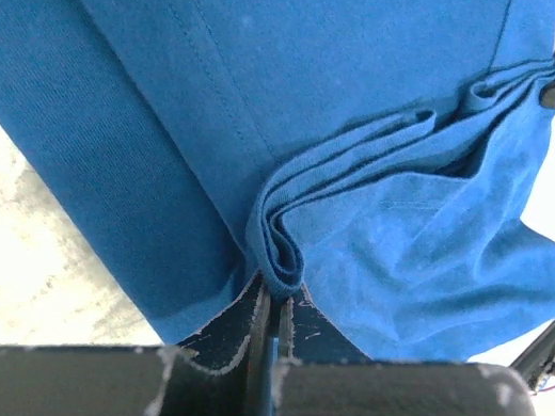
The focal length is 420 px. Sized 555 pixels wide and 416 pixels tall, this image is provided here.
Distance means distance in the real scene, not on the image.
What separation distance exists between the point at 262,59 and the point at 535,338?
485 millimetres

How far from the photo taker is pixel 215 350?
0.250 ft

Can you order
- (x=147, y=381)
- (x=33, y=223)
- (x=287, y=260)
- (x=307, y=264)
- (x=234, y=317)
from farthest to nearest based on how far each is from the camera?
(x=307, y=264) > (x=287, y=260) > (x=33, y=223) > (x=234, y=317) > (x=147, y=381)

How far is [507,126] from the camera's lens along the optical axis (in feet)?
0.65

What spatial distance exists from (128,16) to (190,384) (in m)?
0.10

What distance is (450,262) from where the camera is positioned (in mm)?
207

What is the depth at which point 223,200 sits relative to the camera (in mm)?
143

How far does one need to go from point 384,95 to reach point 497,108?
0.06 meters

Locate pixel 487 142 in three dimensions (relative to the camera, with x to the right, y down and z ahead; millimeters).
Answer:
(97, -30, 189)

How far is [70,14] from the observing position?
0.348ft

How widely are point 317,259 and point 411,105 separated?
0.246 ft

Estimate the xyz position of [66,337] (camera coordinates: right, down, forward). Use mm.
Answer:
(-69, 43, 138)

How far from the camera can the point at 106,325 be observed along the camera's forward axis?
0.14m

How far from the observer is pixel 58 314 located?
0.437 ft

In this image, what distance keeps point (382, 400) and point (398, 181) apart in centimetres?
14.9

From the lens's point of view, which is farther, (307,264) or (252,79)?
(307,264)

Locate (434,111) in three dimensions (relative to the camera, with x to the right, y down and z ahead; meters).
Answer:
(0.067, -0.041, 0.175)

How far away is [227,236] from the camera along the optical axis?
0.496 ft

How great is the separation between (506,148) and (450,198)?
0.162 ft

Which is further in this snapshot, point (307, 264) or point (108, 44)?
point (307, 264)

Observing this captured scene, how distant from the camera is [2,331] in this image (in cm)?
12.6

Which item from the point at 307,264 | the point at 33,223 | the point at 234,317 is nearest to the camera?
the point at 234,317
